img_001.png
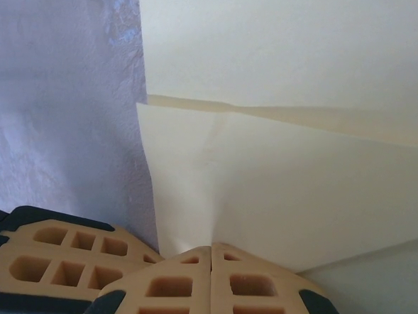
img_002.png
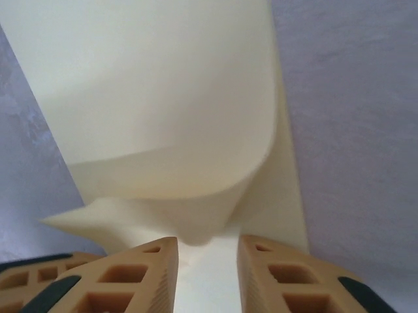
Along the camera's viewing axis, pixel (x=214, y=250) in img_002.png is 0.100m out.
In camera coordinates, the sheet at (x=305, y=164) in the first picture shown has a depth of 0.065m.
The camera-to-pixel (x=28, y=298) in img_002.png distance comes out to 0.096m.
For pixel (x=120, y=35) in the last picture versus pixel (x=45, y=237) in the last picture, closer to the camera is pixel (x=120, y=35) in the last picture.
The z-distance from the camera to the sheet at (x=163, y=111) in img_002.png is 0.087m.
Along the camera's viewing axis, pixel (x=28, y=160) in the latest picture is 0.136m out.
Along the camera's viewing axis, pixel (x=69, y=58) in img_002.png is 0.097m out.
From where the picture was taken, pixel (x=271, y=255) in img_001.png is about 0.078m away.
